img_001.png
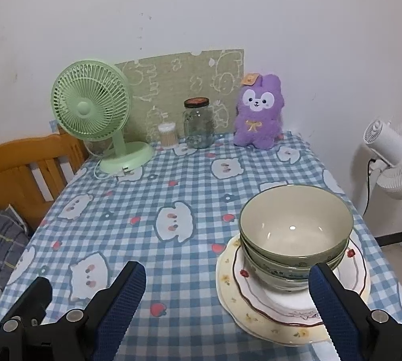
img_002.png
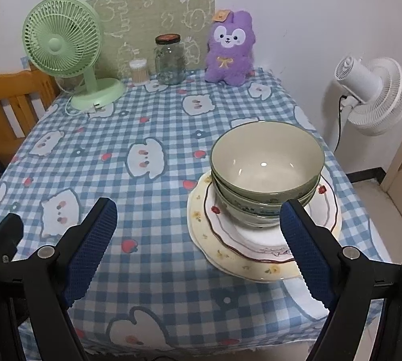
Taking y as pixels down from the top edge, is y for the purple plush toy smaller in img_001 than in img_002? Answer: no
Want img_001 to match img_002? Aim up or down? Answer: down
